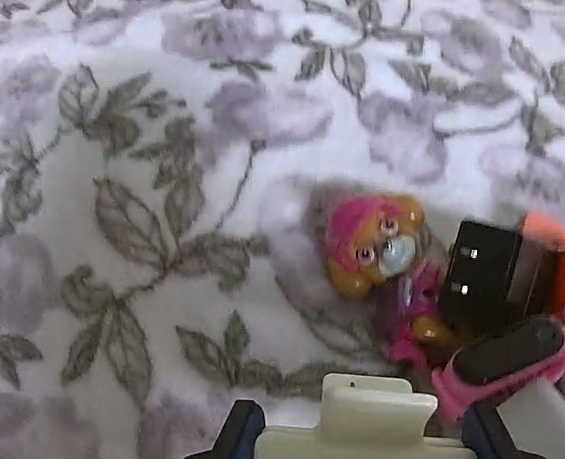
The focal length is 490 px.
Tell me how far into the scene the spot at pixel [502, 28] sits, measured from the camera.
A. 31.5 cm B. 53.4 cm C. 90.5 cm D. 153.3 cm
A
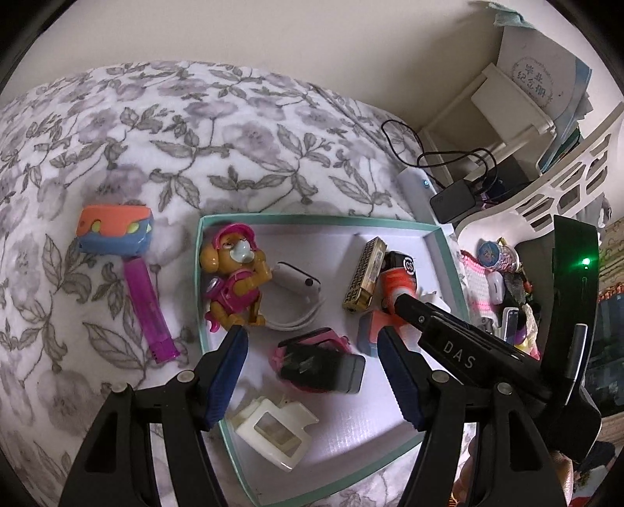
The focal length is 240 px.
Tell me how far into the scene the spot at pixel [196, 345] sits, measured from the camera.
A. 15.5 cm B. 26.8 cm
A
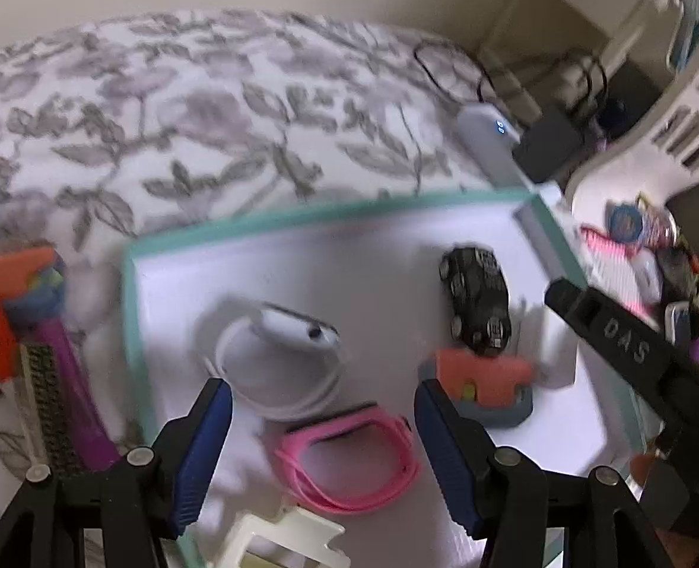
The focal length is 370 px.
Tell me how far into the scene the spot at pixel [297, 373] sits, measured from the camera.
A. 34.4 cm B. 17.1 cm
B
